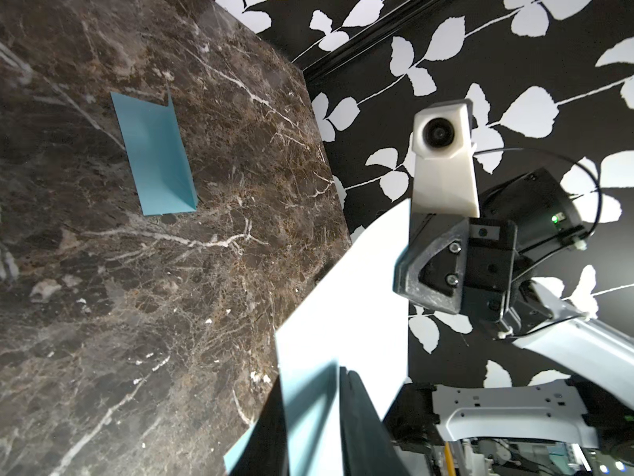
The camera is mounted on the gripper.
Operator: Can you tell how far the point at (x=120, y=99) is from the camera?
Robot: about 265 mm
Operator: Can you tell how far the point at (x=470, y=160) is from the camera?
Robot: about 181 mm
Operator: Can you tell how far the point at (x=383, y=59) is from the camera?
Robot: about 706 mm
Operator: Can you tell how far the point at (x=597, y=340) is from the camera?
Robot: about 264 mm
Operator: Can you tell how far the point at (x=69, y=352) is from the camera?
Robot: about 191 mm
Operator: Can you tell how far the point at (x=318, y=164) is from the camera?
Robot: about 669 mm
